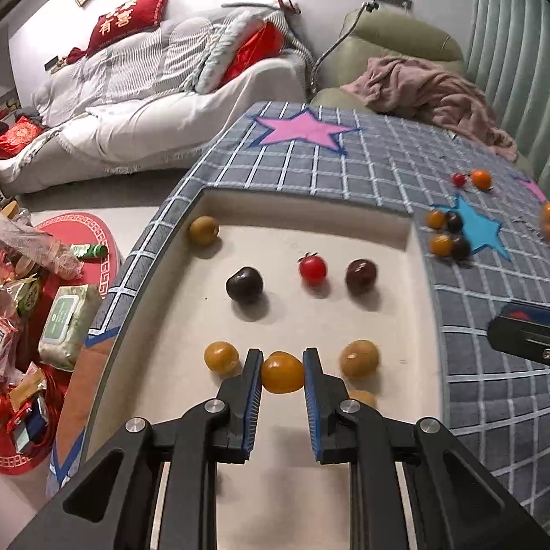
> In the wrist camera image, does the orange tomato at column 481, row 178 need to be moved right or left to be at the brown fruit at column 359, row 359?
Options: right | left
left
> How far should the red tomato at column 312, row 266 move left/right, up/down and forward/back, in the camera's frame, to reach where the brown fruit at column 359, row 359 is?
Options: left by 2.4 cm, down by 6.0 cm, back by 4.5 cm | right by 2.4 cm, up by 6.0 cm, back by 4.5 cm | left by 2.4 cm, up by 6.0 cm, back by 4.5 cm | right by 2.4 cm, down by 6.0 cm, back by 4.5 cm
right by 2.4 cm, down by 6.0 cm, back by 4.5 cm
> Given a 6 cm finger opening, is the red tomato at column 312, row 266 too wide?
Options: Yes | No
No
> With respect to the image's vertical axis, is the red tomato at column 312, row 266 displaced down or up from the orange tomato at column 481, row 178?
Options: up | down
down
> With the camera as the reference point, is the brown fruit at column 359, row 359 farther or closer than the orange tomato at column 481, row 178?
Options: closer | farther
closer
